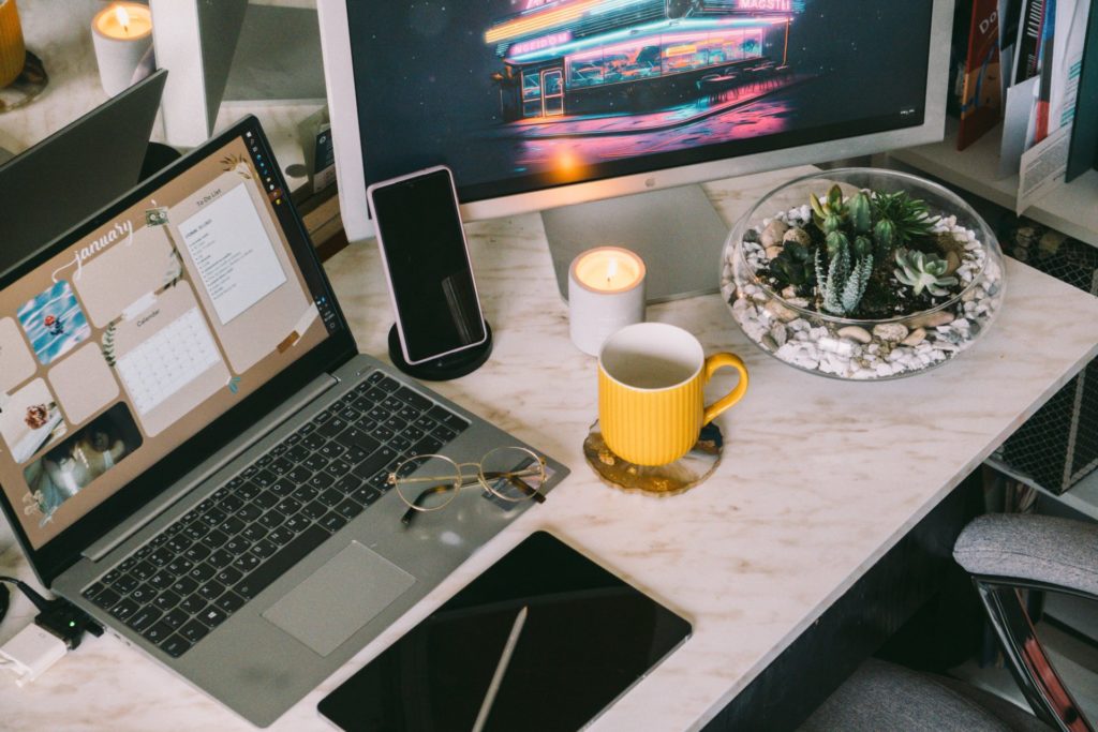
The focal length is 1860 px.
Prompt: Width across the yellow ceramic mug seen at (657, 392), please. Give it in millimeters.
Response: approx. 109 mm

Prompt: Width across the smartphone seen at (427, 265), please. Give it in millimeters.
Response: approx. 68 mm

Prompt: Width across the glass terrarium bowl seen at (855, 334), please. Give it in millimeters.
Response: approx. 227 mm

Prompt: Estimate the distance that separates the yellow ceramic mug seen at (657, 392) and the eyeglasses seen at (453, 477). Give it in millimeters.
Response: approx. 182 mm

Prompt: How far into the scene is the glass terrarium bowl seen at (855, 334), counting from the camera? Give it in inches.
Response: approx. 58.0 in

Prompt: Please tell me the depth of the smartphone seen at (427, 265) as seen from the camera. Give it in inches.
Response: approx. 60.1 in

